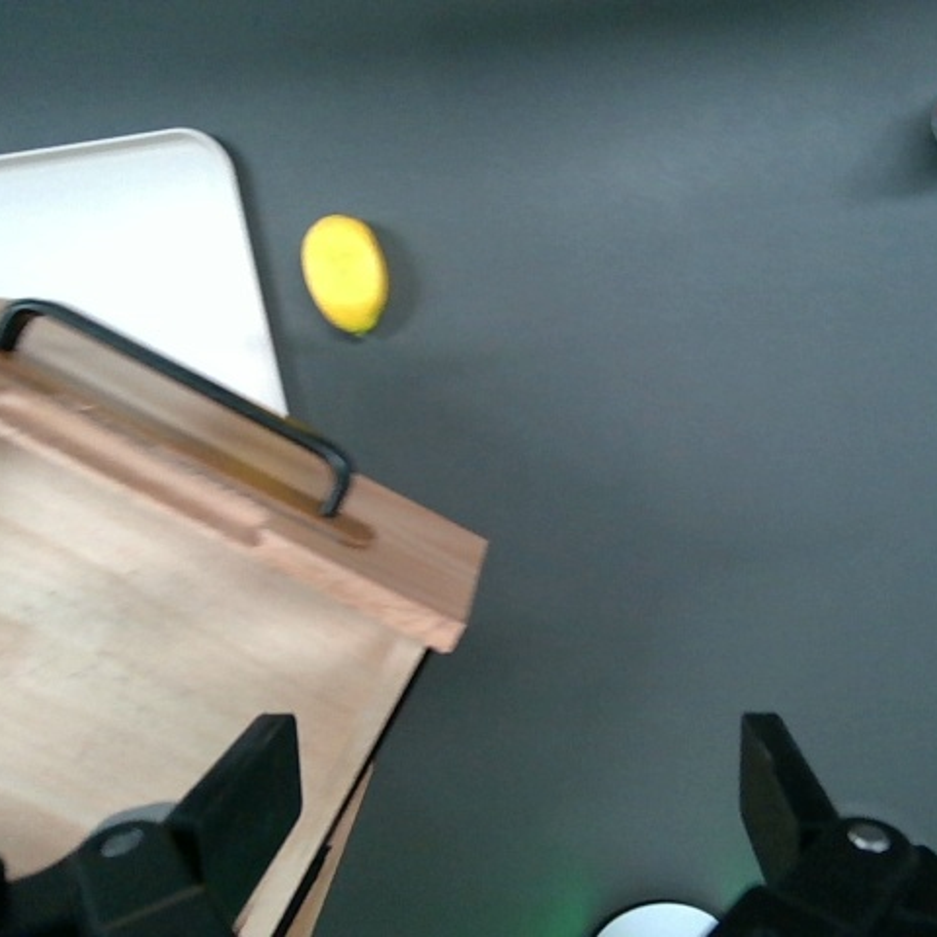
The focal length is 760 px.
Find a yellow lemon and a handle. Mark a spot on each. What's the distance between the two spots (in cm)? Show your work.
Yellow lemon: pixel (344, 264), depth ≈ 53.4 cm
Handle: pixel (18, 313), depth ≈ 30.9 cm
Difference in the image plane ≈ 10.8 cm
Depth difference = 53.4 − 30.9 = 22.5 cm
Straight-line distance = √(difference in the image plane² + depth difference²) = √(10.8² + 22.5²) = 25.0 cm
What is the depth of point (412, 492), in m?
0.613
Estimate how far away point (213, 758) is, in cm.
41.0
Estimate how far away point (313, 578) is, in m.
0.291
